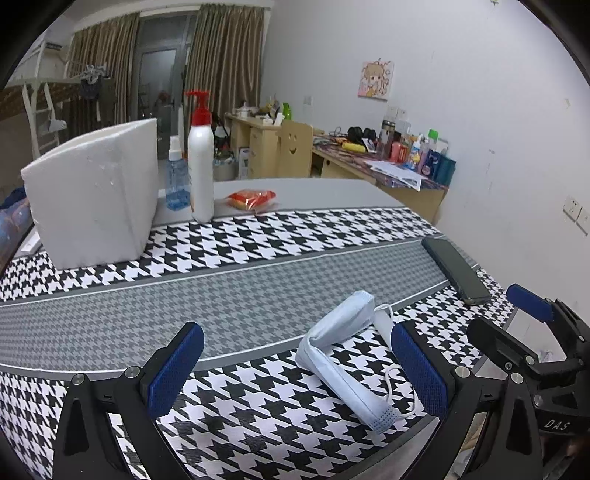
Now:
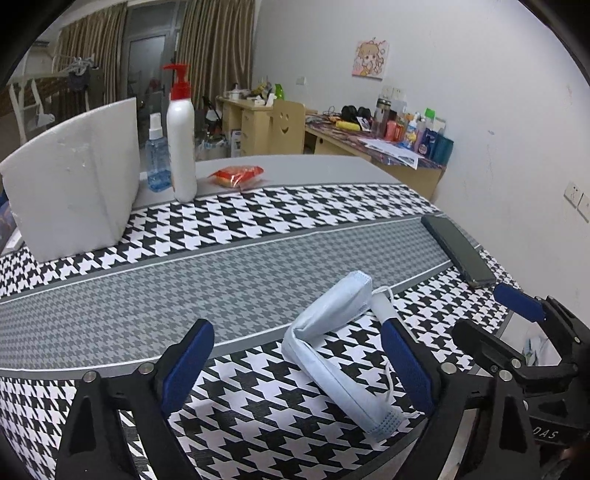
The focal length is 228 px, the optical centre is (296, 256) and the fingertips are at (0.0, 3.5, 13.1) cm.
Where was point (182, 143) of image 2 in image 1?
[203, 168]
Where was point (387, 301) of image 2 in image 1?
[388, 317]
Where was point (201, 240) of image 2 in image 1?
[220, 260]
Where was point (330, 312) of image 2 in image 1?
[338, 326]
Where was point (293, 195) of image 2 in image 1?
[303, 219]
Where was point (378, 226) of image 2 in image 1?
[381, 249]
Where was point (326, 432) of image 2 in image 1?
[333, 429]
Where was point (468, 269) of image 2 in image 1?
[464, 288]
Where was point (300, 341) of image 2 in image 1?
[315, 348]
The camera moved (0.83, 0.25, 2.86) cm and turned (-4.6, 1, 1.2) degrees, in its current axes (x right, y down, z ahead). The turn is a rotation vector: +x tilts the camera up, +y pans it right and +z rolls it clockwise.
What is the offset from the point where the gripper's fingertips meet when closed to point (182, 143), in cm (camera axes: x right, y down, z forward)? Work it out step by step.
Same point in image 1: (203, 168)
Lens distortion: too large to triangulate
Estimated depth ≈ 23.8 cm
Right of the camera ≈ -14.6 cm
Down from the camera ≈ -14.5 cm
Offset = (right, down, depth) - fingertips = (-14.6, -14.5, 23.8) - (0.0, 3.5, 13.1) = (-14.6, -18.0, 10.7) cm
Between the fingers? no
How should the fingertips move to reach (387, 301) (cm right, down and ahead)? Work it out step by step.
Same point in image 1: (388, 317)
Lens distortion: small
Without the rotation = (388, 317) rotated by (4.6, -1, -1.2) degrees = (383, 296)
Shift in y = 296 - 301 = -5 px, too small to triangulate
Estimated depth ≈ 19.4 cm
Right of the camera ≈ 8.3 cm
Down from the camera ≈ 4.0 cm
Offset = (right, down, depth) - fingertips = (8.3, 4.0, 19.4) - (0.0, 3.5, 13.1) = (8.3, 0.5, 6.3) cm
Between the fingers? no
